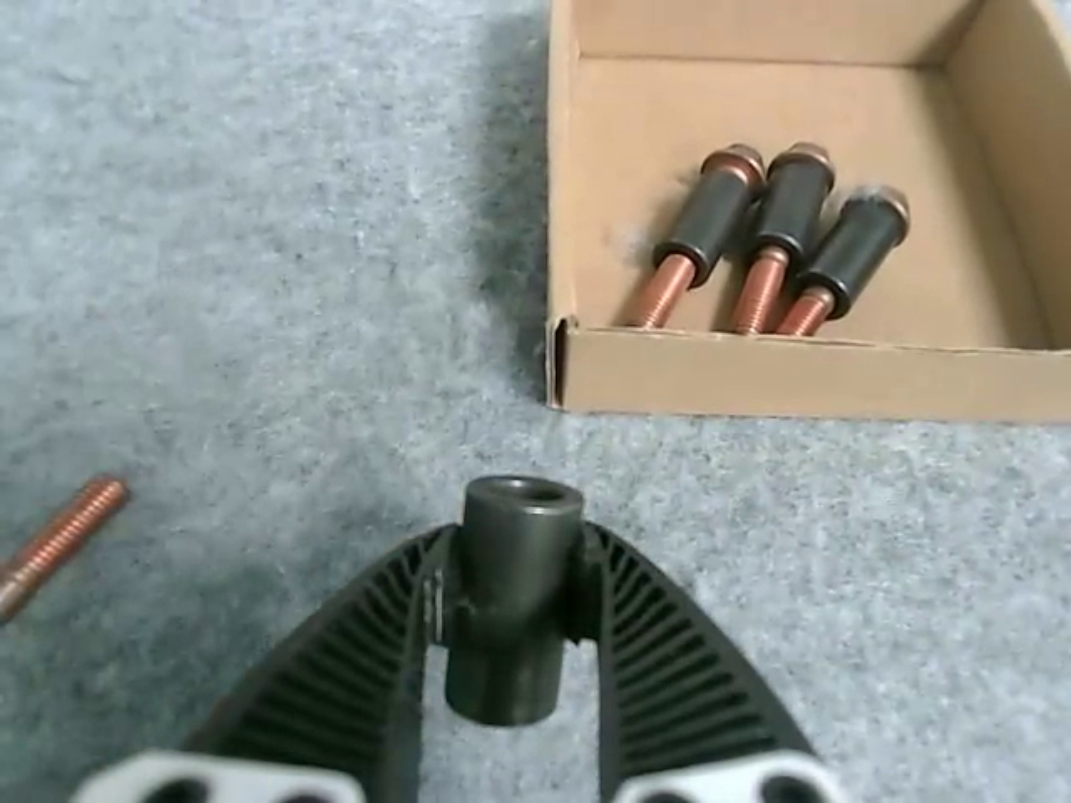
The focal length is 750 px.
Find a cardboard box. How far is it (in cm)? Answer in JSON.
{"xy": [939, 99], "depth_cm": 27.2}
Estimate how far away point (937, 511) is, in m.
0.193
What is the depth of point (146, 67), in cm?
26.6
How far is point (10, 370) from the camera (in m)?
0.200
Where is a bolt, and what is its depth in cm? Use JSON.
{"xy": [727, 191], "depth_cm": 22.3}
